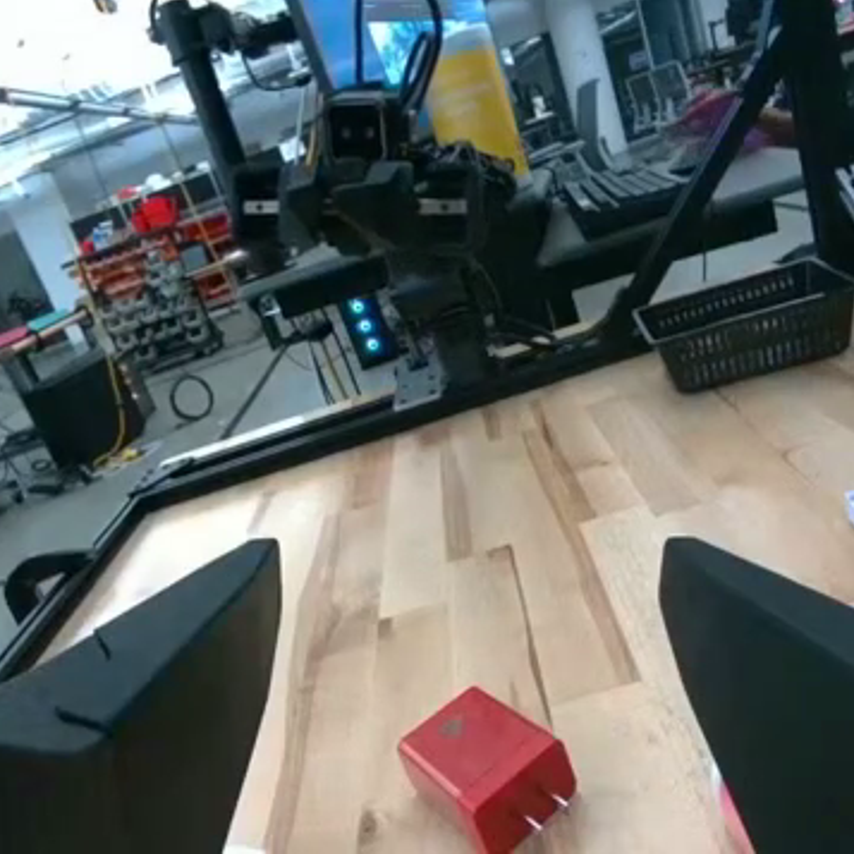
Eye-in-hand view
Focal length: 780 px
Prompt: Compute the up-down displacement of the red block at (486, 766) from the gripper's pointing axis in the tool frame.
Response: 159 mm down

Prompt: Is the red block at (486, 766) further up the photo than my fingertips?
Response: no

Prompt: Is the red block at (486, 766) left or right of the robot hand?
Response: right

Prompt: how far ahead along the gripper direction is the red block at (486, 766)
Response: 130 mm

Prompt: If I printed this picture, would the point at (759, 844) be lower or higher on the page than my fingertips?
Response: lower

